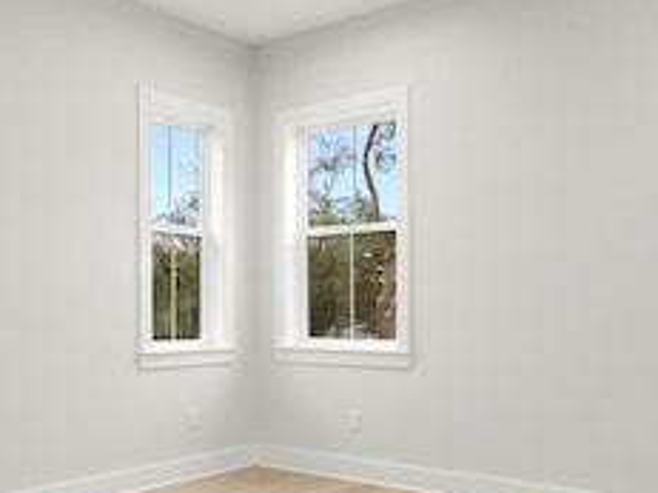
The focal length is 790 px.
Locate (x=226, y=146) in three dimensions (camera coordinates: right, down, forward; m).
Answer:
(-0.69, -0.64, 5.37)

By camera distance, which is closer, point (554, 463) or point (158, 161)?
point (554, 463)

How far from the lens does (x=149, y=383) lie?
4674 millimetres

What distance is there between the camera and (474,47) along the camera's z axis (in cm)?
458

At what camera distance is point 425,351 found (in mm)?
4626

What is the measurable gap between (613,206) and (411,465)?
186 centimetres

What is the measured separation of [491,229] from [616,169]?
0.73m

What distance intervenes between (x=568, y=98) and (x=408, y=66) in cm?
103

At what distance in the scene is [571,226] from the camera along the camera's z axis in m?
4.16

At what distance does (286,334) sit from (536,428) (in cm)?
186

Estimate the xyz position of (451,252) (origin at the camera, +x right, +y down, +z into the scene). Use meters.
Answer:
(0.70, 0.05, 4.57)

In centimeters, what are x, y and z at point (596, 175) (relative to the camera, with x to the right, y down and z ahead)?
(136, -34, 409)

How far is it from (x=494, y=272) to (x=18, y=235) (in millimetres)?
2536

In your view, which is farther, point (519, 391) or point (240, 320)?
point (240, 320)

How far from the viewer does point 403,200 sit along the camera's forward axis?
4.78m

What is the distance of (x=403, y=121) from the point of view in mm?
4830

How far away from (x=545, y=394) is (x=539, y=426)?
0.56 feet

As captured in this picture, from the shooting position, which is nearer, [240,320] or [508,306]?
[508,306]

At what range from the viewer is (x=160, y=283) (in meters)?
4.94

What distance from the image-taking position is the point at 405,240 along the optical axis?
4.74 m

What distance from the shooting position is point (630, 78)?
4031mm
